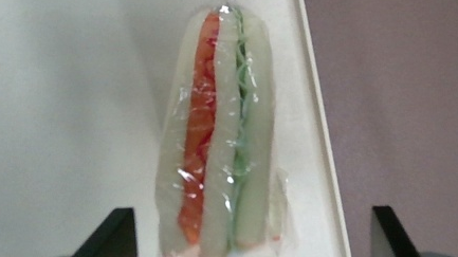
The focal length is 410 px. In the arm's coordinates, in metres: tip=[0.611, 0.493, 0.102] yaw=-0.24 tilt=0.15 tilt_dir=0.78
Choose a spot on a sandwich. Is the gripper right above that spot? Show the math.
Sandwich: pixel (220, 146)
Where the gripper would land: (256, 186)
Error right in the image ≈ -0.016 m
Error up in the image ≈ 0.021 m
Image right, in the arm's axes = (cos(yaw), sin(yaw)) = (cos(-0.24), sin(-0.24)) = (0.971, -0.238)
Image up, in the arm's axes = (-sin(yaw), cos(yaw)) = (0.238, 0.971)
Move = error right × image right + error up × image up = -0.016 × (0.971, -0.238) + 0.021 × (0.238, 0.971) = (-0.011, 0.024) m
Target = tip + move = (0.611, 0.493) + (-0.011, 0.024) = (0.600, 0.517) m
Distance to move = √((-0.011)² + 0.024²) = 0.026 m
Lined up (within 0.02 m)? 0.026 ≥ 0.02, so no
